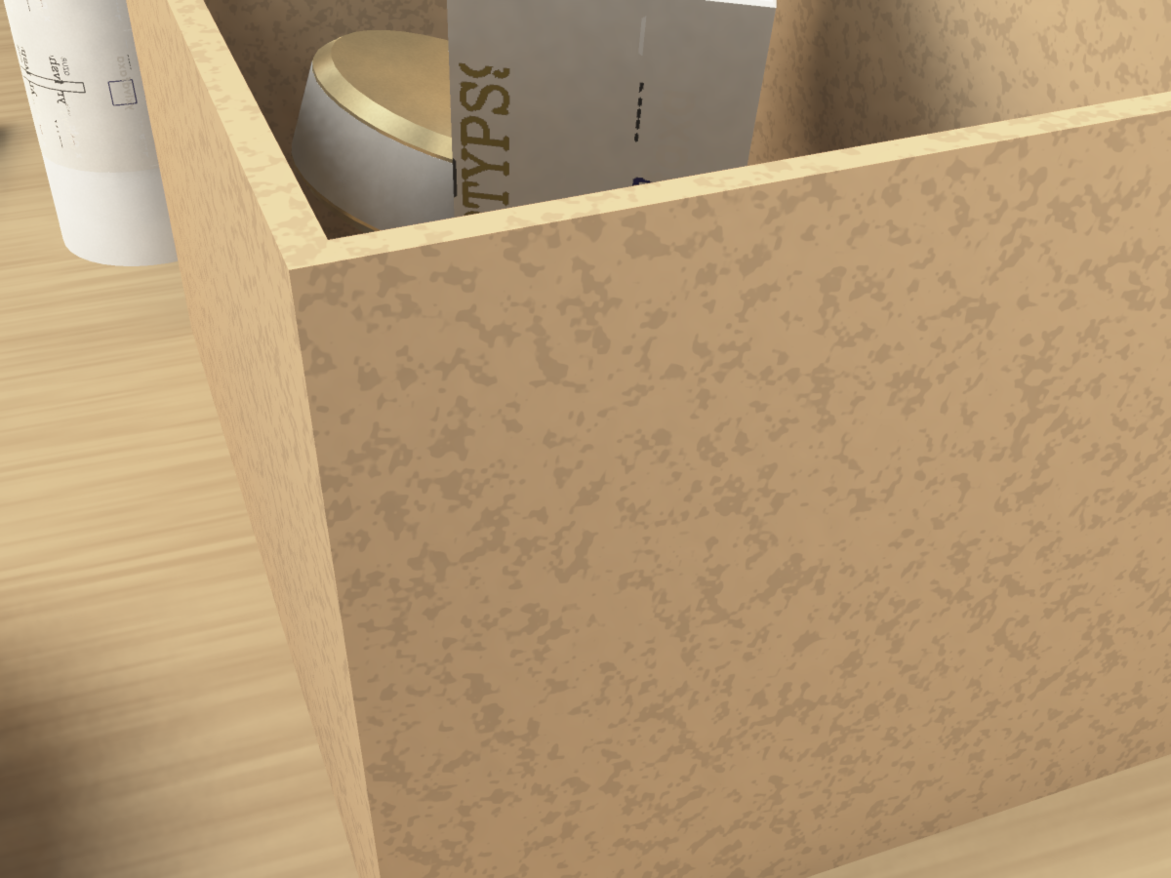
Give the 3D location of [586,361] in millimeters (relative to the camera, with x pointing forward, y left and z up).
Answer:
(219, 0, 12)

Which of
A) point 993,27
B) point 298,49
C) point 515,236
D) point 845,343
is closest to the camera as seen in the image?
point 515,236

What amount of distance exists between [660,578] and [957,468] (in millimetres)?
60

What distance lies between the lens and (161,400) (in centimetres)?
48.2

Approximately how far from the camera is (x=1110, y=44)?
313mm

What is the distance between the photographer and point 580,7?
11.52 inches

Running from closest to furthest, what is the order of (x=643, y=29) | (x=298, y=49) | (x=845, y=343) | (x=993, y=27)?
(x=845, y=343) < (x=643, y=29) < (x=993, y=27) < (x=298, y=49)

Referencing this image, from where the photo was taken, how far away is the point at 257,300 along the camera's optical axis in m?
0.25

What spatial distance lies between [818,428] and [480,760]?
0.280 feet

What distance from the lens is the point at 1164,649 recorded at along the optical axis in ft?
1.04

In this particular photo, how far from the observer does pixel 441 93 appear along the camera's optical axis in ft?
1.29

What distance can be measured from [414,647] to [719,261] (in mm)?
81

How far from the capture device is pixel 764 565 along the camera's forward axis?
0.844ft

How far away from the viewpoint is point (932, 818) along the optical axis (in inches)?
12.63

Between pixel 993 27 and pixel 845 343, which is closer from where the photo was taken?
pixel 845 343

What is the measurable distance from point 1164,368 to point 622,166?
4.96 inches

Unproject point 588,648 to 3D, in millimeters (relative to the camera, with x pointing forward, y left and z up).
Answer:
(252, -1, -37)

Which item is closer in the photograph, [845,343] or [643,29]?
[845,343]

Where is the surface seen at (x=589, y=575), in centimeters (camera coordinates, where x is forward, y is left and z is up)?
(24.3, -0.1, -2.3)

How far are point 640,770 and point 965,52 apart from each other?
0.670 ft

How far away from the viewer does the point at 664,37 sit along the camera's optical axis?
11.66 inches

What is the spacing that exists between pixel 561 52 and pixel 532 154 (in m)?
0.03

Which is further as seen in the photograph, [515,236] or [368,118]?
[368,118]
